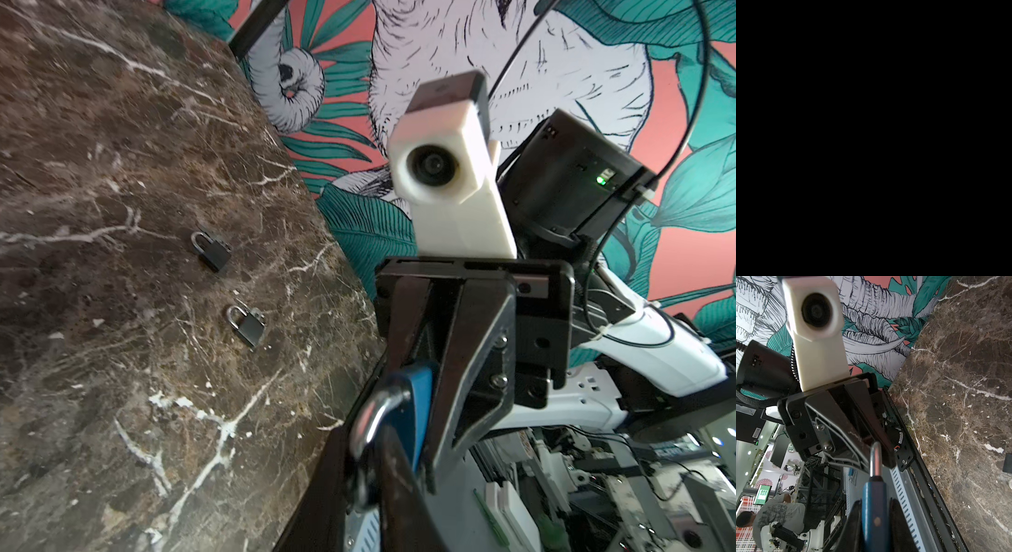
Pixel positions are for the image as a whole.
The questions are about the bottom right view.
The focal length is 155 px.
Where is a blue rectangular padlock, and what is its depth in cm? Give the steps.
Pixel: (874, 514)
Opposite edges: (862, 498), (886, 496)
Size in the image = √((886 - 862)² + (498 - 496)²) = 24 px
Real size ≈ 1.1 cm
Depth = focal length · real size / size in the image = 155 · 1.1 / 24 = 7.1 cm
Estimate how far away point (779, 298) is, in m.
0.51
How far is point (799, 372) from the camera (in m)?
0.14
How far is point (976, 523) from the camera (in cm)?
25.7
